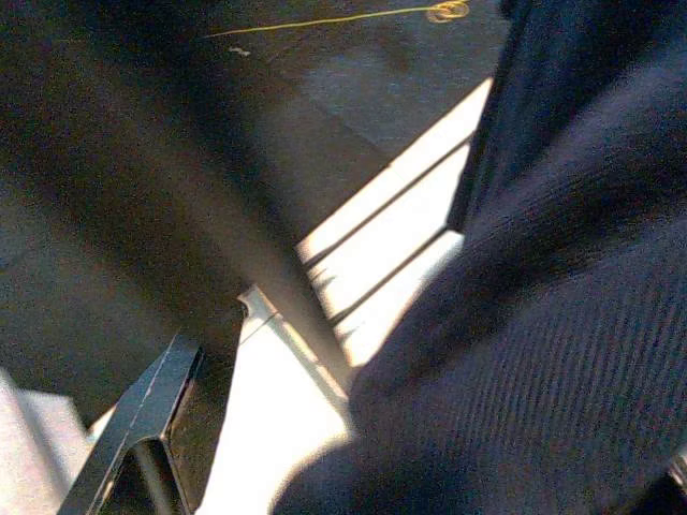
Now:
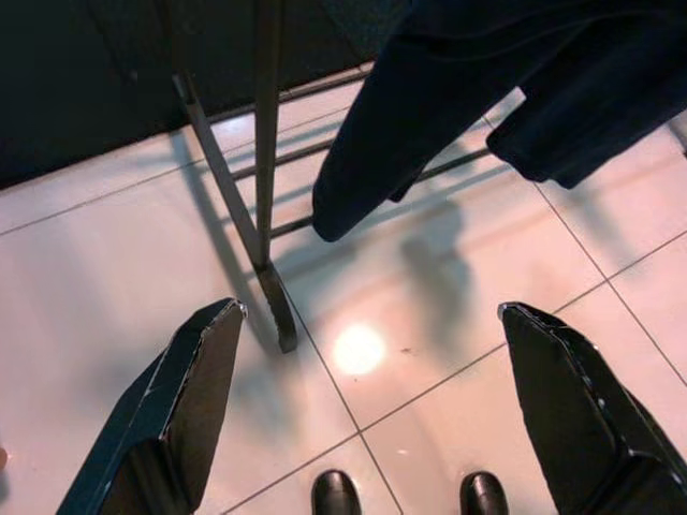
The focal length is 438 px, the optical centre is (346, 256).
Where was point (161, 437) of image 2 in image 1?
on the gripper
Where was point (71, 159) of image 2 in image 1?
hidden
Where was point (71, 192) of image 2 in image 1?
hidden
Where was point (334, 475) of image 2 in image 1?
out of view
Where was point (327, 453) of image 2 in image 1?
out of view
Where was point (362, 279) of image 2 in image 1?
hidden
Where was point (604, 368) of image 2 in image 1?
on the gripper
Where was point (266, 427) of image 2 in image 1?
out of view
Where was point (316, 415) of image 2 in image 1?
out of view
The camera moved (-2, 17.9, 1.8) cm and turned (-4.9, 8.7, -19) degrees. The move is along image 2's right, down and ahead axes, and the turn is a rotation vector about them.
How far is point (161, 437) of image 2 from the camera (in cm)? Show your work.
Match in image 1: it moves with the camera, so can't triangulate
Estimated depth ≈ 6.5 cm
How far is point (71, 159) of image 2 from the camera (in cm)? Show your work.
Match in image 1: hidden, so can't triangulate
Estimated depth ≈ 81.0 cm
